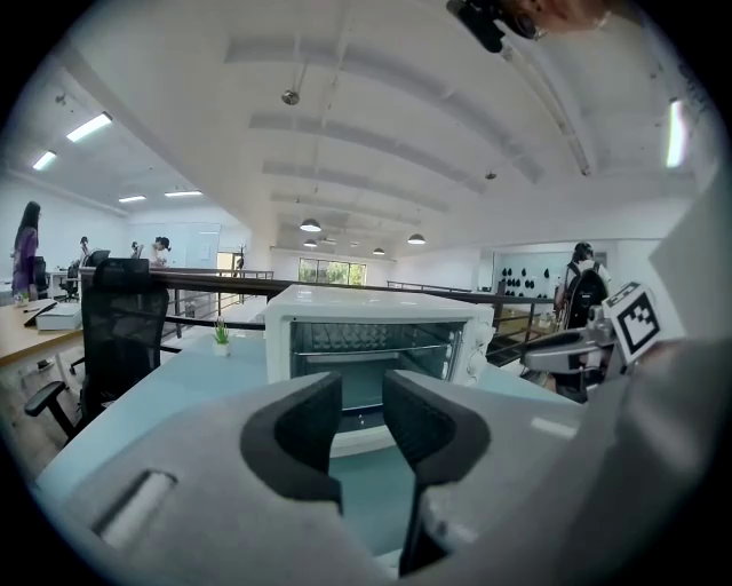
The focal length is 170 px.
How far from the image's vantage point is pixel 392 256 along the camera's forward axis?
231.42 inches

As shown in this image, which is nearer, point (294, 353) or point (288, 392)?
point (288, 392)

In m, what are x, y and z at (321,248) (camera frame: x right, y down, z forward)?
(-1.415, -1.287, 5.560)

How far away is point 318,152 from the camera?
293.4 cm

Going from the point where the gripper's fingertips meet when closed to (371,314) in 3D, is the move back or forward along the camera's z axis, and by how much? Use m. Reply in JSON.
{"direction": "forward", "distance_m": 0.120}

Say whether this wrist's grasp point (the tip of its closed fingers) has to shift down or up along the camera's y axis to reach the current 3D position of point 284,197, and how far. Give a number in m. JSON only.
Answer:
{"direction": "up", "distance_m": 2.515}

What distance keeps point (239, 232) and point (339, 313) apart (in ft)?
17.056

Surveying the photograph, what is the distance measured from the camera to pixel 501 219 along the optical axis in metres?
3.397

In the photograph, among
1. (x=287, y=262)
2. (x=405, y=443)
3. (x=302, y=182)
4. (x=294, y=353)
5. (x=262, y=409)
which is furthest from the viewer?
(x=287, y=262)

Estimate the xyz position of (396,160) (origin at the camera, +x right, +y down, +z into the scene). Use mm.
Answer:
(666, -2663, 3109)

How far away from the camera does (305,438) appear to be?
69 mm

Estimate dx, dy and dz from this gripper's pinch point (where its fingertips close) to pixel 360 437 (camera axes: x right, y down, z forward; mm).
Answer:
(-14, 211, 136)

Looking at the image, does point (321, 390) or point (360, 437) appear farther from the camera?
point (360, 437)

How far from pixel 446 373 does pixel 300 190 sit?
4.956 meters

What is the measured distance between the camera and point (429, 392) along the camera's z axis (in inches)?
2.92

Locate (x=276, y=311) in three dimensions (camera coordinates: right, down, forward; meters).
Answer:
(-0.105, 0.029, 0.190)

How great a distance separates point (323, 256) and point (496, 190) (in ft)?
17.427

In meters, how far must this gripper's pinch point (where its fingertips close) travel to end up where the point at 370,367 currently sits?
0.362

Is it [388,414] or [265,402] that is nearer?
[265,402]

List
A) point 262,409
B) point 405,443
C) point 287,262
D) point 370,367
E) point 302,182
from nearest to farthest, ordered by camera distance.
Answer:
point 262,409 → point 405,443 → point 370,367 → point 302,182 → point 287,262

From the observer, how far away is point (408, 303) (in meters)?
0.286

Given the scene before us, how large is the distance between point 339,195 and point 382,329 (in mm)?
4685

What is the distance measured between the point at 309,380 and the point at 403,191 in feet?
16.171

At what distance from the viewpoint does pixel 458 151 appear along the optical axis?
8.288 feet

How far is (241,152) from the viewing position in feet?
7.826

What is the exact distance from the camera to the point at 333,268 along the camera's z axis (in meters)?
5.548

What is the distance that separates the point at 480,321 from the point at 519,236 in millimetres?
4449
